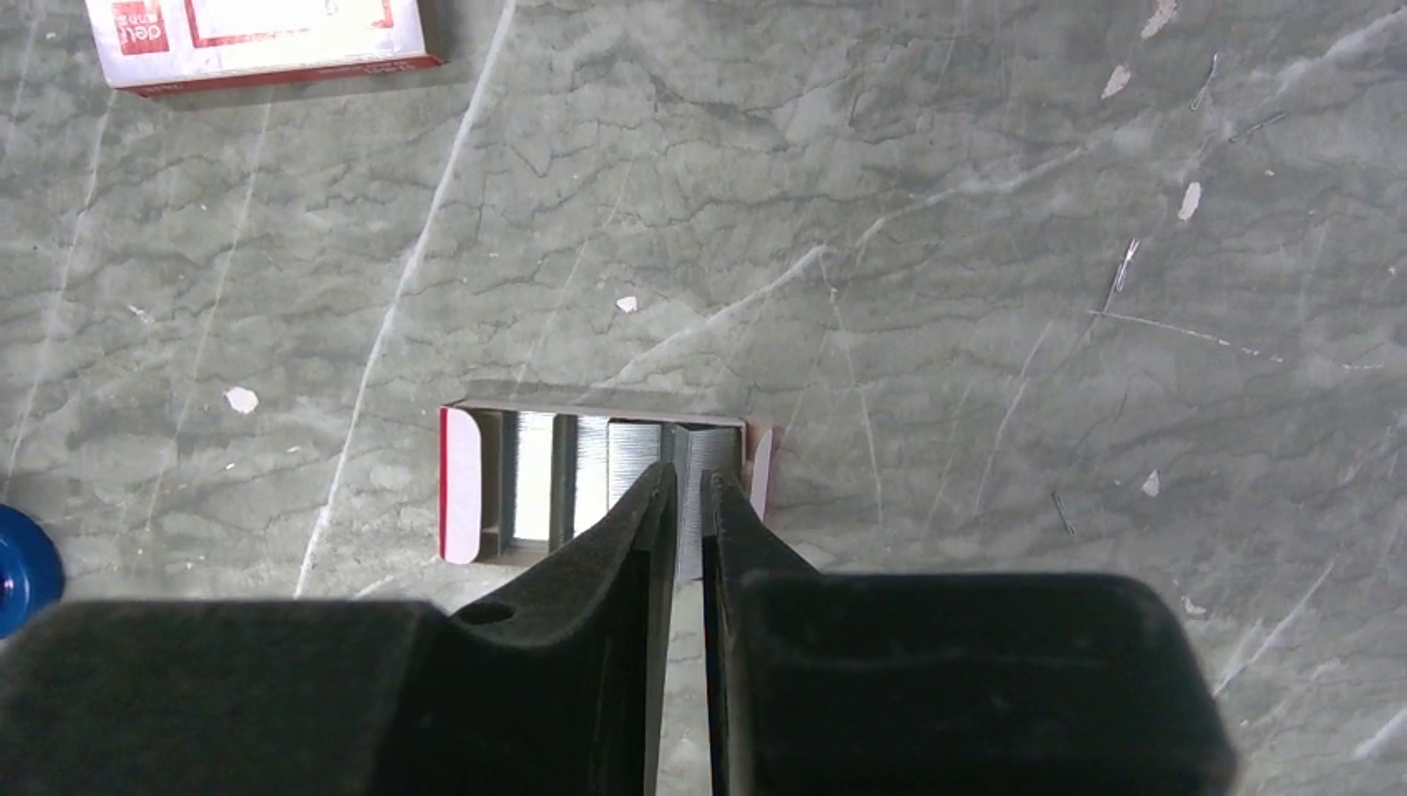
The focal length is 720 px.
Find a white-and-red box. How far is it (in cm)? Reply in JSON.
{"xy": [178, 45], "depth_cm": 14.8}
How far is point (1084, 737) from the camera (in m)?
0.03
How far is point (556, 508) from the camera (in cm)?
16.8
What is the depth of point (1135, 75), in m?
0.15
